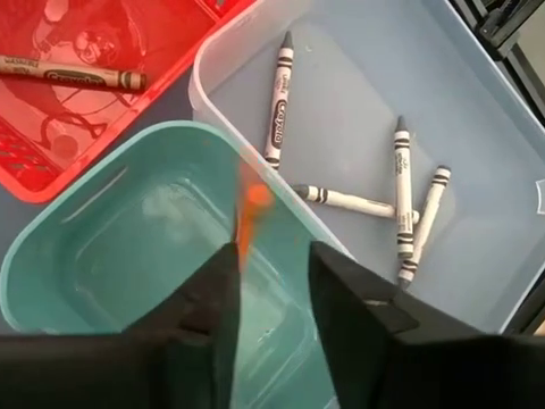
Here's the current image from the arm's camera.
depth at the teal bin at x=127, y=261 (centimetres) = 18.2
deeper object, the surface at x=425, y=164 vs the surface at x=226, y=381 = surface at x=425, y=164
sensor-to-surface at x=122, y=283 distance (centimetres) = 18.0
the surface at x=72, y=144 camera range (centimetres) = 17.5
